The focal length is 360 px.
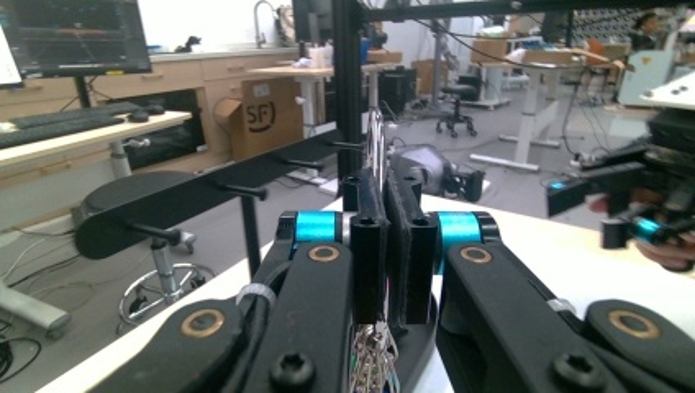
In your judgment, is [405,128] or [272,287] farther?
[405,128]

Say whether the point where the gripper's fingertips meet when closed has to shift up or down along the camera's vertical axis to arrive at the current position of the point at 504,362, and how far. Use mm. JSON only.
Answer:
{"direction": "down", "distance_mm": 16}

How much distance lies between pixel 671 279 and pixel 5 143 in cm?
158.3

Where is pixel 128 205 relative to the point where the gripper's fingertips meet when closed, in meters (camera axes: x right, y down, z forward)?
(-0.128, -0.002, 0.078)

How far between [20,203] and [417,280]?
1816 millimetres

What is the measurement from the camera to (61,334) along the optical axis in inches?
47.71

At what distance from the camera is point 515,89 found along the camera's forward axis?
4868 millimetres

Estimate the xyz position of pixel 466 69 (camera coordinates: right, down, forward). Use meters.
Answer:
(1.333, -1.429, 3.990)

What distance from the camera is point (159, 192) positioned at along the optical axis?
205 millimetres

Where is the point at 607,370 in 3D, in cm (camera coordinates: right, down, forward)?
(3.3, 2.2, 4.5)

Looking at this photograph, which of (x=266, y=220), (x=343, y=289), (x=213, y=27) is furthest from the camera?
(x=213, y=27)

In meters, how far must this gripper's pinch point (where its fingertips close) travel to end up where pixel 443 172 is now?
1.908

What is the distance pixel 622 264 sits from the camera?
0.453m

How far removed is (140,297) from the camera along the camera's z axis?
1.253 metres

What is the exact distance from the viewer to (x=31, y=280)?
149.5 cm

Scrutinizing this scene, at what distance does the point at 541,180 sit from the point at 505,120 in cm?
169.9

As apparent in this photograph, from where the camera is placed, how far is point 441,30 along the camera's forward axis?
12.555 ft

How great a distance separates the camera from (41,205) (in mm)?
1427

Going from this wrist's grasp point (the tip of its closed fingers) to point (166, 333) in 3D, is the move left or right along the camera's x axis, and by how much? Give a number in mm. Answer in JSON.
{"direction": "left", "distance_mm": 37}

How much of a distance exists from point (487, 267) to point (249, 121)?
2486 mm

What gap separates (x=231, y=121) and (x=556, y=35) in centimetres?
235.5

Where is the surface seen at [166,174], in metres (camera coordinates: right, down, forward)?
(-0.580, -0.070, 1.133)

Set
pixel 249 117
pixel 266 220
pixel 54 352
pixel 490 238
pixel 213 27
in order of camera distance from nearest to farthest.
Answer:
pixel 490 238, pixel 54 352, pixel 266 220, pixel 249 117, pixel 213 27

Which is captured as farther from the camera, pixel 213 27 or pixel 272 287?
pixel 213 27

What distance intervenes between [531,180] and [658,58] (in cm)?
264.1

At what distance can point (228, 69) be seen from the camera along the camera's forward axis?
2.575 meters

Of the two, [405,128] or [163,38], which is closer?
[163,38]
